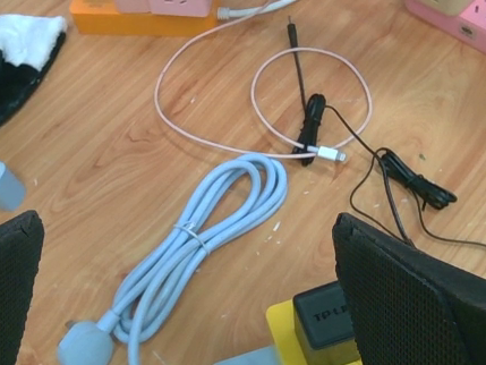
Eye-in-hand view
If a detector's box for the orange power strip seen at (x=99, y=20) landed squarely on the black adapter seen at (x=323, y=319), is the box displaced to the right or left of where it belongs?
right
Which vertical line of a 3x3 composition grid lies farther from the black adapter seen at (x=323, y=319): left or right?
left
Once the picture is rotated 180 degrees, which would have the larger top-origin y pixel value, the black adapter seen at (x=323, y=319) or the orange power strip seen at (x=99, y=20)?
the orange power strip
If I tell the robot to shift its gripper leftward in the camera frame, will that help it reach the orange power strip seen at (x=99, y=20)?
yes
